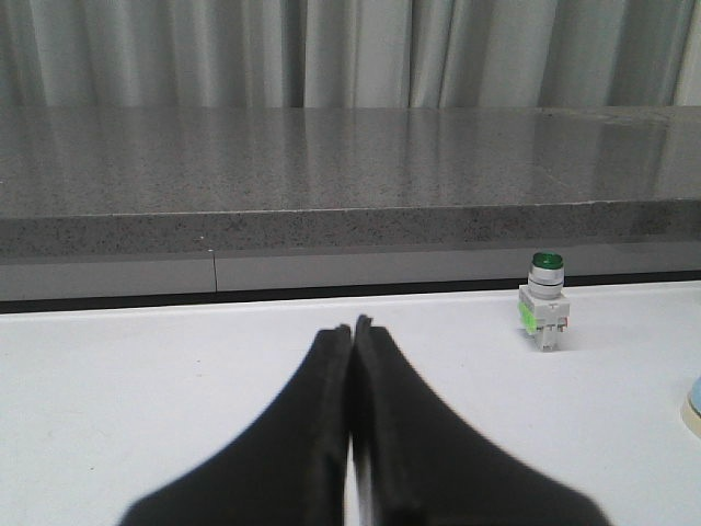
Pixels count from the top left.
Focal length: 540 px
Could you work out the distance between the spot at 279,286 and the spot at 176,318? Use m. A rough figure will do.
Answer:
0.10 meters.
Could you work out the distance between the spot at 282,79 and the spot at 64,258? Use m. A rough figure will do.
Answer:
0.70 meters.
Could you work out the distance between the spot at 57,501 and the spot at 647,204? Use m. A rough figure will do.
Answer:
0.55 meters.
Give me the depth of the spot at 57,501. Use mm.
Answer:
314 millimeters.
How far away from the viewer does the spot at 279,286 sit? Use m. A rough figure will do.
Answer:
0.54 meters.
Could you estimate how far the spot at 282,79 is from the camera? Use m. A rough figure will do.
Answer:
1.09 meters.
